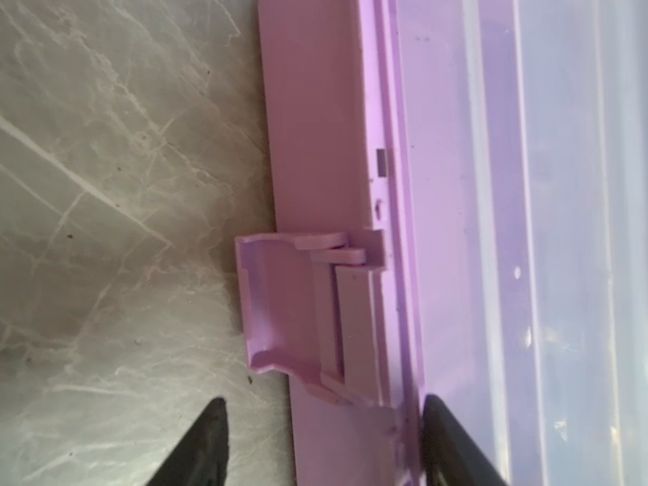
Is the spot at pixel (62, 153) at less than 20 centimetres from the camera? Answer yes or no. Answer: Yes
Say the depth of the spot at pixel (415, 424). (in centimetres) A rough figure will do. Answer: About 10 centimetres
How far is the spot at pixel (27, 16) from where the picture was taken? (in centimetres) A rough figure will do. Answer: About 11 centimetres
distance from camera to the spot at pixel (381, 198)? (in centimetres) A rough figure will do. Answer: About 9 centimetres
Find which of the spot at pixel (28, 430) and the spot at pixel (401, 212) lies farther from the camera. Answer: The spot at pixel (28, 430)
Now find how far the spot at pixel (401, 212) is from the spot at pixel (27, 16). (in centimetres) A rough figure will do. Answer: About 13 centimetres
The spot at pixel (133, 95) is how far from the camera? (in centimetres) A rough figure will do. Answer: About 12 centimetres
